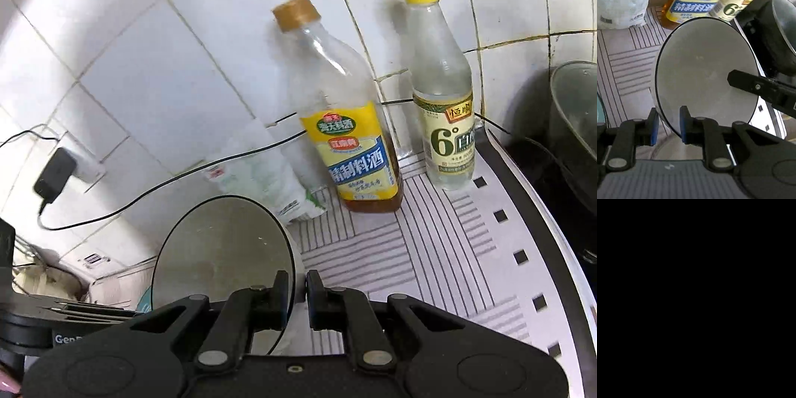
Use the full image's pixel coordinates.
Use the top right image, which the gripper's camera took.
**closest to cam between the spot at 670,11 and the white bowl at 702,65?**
I'd say the white bowl at 702,65.

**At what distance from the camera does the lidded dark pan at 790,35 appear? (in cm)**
42.3 cm.

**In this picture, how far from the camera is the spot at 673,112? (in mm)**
159 mm or so.

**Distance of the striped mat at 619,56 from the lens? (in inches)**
Its depth is about 11.3 in.

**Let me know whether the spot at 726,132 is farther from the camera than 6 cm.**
yes

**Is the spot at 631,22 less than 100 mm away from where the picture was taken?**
no

